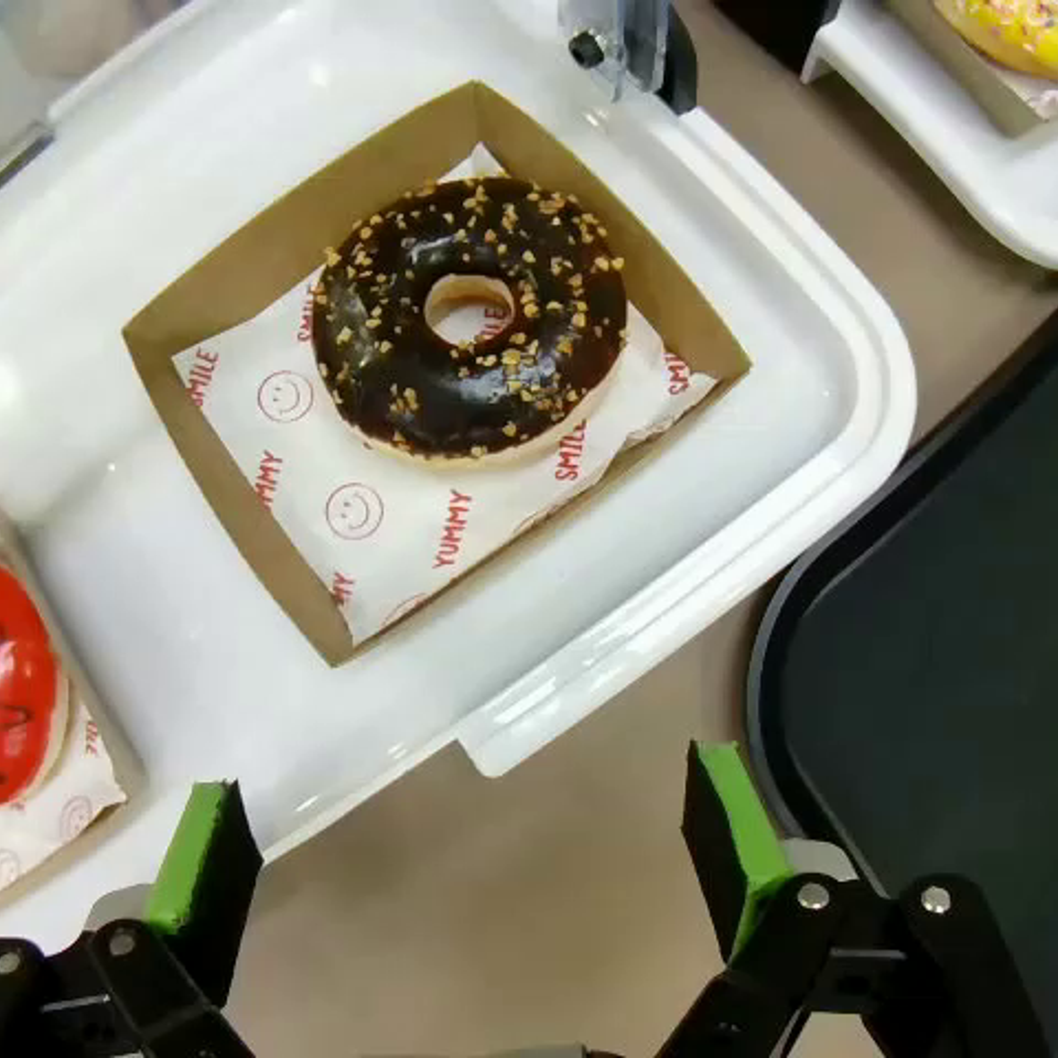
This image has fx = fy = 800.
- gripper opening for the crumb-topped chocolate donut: 8.9 cm
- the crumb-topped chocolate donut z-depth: 21.7 cm
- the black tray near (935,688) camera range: 20.8 cm
